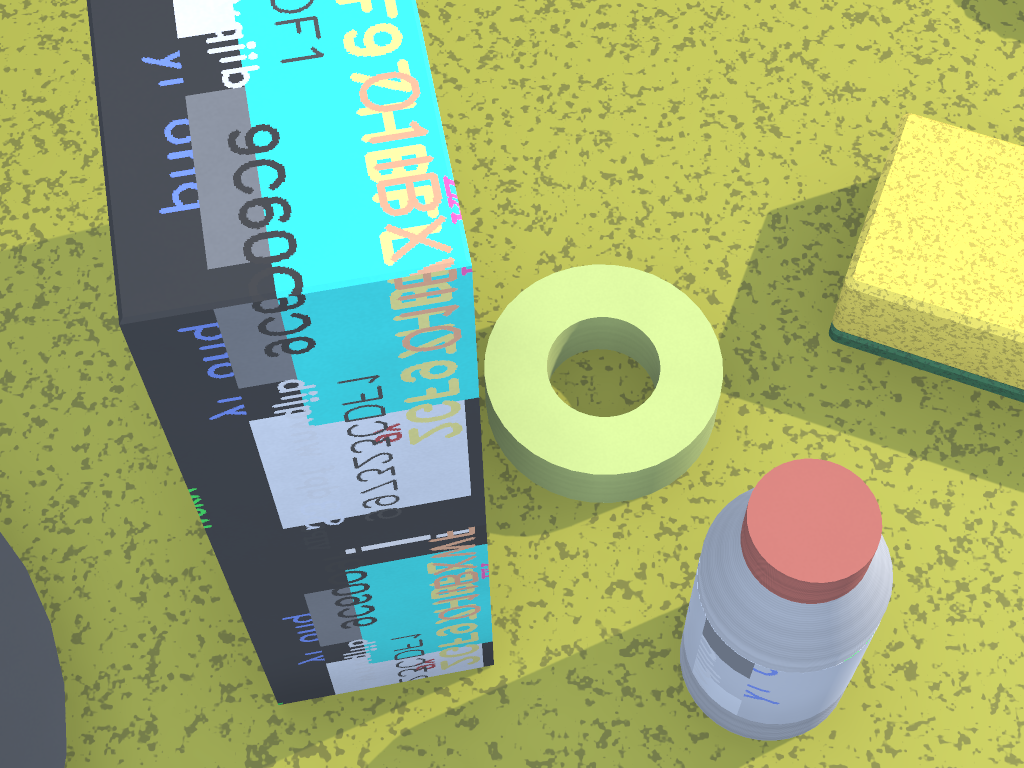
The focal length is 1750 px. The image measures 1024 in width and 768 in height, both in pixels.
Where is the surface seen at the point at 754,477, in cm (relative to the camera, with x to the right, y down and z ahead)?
(6.9, 2.7, 49.7)

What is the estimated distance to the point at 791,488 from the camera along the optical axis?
1.286 ft

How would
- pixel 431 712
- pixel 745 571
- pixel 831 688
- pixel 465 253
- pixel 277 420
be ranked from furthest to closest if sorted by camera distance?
pixel 431 712
pixel 831 688
pixel 745 571
pixel 277 420
pixel 465 253

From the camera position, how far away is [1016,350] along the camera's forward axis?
48.5 cm

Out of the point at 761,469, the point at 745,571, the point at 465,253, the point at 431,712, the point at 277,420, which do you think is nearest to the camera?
the point at 465,253

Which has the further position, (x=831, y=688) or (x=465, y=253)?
(x=831, y=688)

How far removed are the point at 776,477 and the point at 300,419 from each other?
0.395ft

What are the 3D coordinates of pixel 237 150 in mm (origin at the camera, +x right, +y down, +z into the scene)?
(-47, -40, 300)

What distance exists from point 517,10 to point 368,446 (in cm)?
27.3

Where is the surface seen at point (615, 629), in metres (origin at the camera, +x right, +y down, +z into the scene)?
(0.028, 0.067, 0.476)

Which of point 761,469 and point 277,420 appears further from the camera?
point 761,469

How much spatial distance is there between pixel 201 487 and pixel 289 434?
2.5cm

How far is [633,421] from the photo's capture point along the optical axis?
48.4cm

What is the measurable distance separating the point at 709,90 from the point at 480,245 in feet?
0.31

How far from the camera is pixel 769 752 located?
460mm

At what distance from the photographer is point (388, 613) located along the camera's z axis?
1.386 feet

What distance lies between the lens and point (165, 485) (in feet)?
1.63

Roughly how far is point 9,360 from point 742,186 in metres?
0.23

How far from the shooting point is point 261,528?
0.36 meters

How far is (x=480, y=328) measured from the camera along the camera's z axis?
52.0 cm

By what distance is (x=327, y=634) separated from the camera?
42.7 cm

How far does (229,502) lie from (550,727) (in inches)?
5.78
